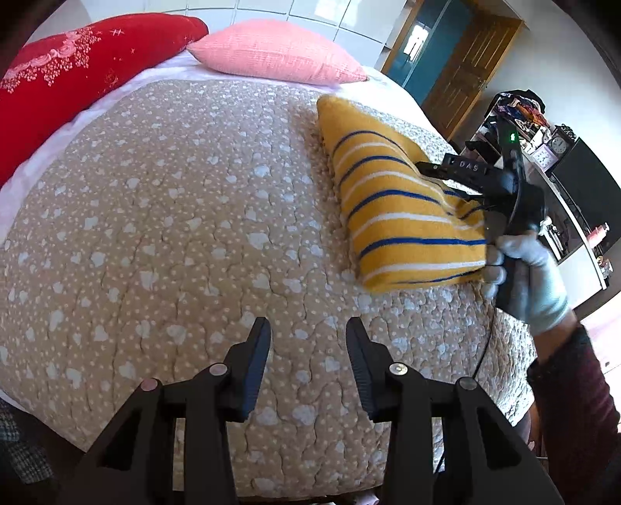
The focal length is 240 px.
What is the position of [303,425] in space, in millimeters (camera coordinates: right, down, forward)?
(-6, 113, 136)

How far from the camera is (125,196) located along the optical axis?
183mm

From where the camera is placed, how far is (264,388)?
14.4 centimetres

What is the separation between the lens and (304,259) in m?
0.207

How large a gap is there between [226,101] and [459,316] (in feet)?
1.549

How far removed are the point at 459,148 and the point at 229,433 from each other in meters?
2.751

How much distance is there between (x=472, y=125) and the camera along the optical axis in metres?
1.735

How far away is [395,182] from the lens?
209 mm

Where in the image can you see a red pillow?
[77, 77]

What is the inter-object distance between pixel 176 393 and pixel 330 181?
264 mm

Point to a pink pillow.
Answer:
[279, 50]

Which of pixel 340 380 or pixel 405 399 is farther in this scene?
pixel 340 380

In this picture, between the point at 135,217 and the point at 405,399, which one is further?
the point at 135,217

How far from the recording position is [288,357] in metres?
0.160

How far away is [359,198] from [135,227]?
0.212 m

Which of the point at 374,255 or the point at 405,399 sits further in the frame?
the point at 374,255

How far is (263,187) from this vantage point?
23.9cm

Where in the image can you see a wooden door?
(462, 77)

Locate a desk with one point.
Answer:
[583,274]

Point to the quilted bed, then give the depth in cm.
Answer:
(174, 233), 18.2 cm

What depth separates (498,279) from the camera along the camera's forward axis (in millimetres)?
197

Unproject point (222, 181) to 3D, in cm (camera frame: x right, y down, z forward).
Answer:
(-9.3, -8.2, 22.9)
